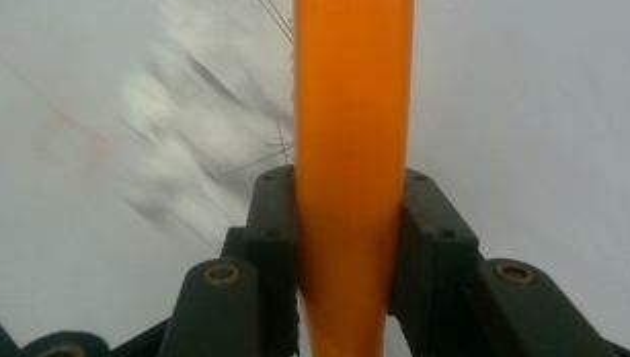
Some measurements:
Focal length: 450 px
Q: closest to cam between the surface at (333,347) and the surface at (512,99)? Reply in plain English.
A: Should be the surface at (333,347).
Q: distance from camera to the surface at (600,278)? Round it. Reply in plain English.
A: It's about 7 inches away.
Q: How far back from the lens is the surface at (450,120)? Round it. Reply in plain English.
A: 8 inches, roughly.
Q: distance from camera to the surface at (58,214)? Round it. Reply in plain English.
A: 10 inches from the camera.
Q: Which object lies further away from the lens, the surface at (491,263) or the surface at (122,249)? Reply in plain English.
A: The surface at (122,249) sits farther back.
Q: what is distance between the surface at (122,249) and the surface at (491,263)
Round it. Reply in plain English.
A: Somewhere around 8 inches.
